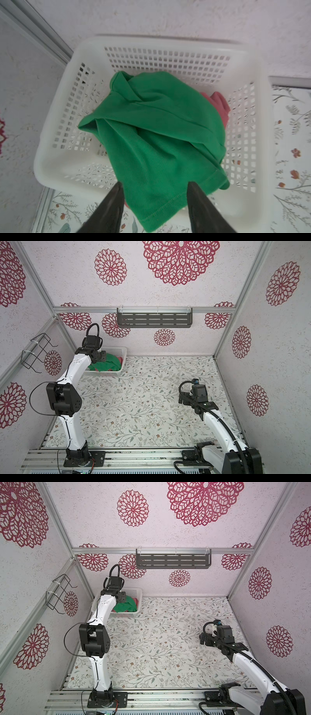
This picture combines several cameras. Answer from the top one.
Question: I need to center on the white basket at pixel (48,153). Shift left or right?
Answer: Left.

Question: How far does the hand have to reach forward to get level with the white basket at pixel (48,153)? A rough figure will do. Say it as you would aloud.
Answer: Eleven centimetres.

